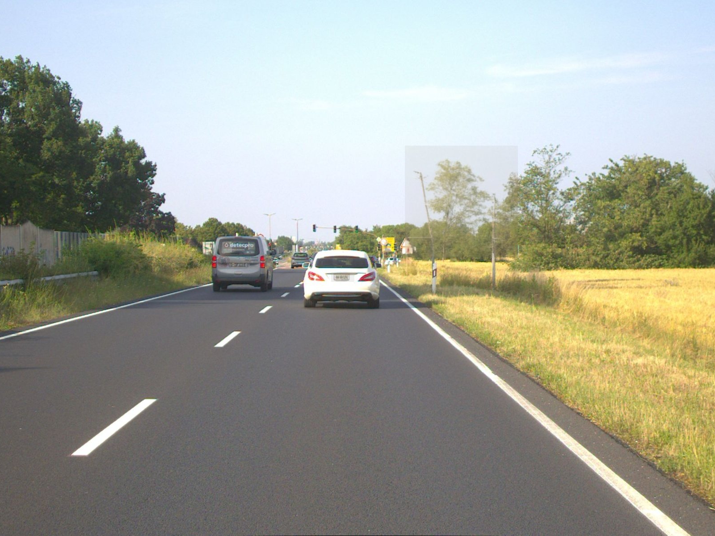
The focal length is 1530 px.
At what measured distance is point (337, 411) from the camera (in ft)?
46.8

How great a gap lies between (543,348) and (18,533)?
1587 centimetres

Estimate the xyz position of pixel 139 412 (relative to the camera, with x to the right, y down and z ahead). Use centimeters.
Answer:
(-197, 129, 1382)

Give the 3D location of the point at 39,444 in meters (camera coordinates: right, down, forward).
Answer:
(-2.43, 1.34, 11.72)

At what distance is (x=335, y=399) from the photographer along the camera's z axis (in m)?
15.3

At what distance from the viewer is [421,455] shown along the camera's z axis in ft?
36.3

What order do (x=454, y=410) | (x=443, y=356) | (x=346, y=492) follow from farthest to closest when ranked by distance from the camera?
(x=443, y=356) → (x=454, y=410) → (x=346, y=492)

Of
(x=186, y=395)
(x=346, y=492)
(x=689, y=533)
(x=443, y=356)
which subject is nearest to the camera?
(x=689, y=533)

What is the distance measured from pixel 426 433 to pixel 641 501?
11.9ft

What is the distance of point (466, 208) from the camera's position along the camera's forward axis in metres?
61.2

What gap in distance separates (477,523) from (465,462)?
7.96 feet

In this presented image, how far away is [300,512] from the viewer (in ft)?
28.5

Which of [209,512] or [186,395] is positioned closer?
[209,512]

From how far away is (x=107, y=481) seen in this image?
9866mm

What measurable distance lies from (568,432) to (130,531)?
5.27 metres

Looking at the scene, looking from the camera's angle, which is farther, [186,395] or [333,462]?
[186,395]

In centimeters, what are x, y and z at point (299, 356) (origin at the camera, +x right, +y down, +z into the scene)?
(-80, 120, 2091)

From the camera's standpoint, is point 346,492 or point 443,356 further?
point 443,356

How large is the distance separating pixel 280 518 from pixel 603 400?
6.39m

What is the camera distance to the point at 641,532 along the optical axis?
8.35m

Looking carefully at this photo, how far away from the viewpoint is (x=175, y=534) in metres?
8.15

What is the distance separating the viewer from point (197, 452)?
11280 millimetres

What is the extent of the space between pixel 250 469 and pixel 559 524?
2.70m
